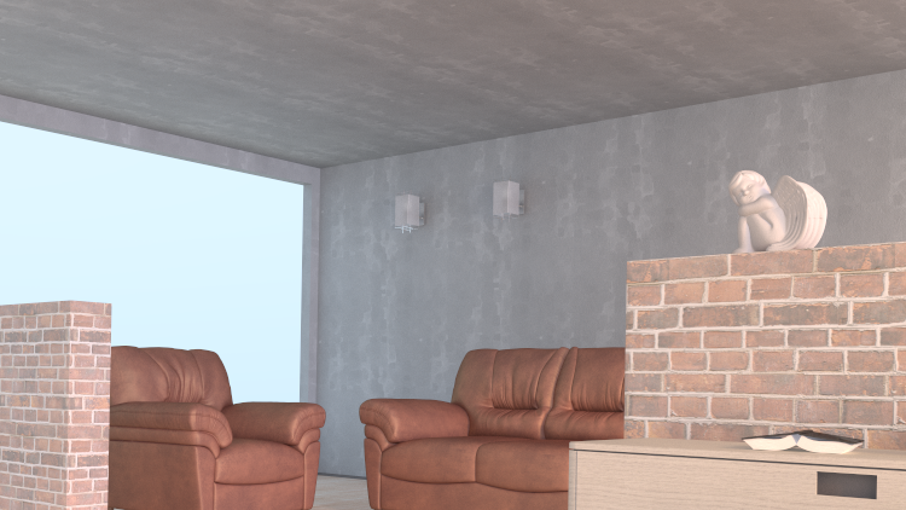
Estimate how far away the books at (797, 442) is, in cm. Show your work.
Edge pixels: (744, 438), (863, 443)
Real size ≈ 23.9 cm
Size in the image = √((863 − 744)² + (443 − 438)²) = 119 px
Focal length ≈ 1070 px
Depth = focal length × real size ÷ size in the image = 1070 × 23.9 ÷ 119 = 214.9 cm
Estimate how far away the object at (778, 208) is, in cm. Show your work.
Edge pixels: (738, 210), (827, 210)
Real size ≈ 21.5 cm
Size in the image = 827 − 738 = 89 px
Depth = focal length × real size ÷ size in the image = 1070 × 21.5 ÷ 89 = 258.5 cm
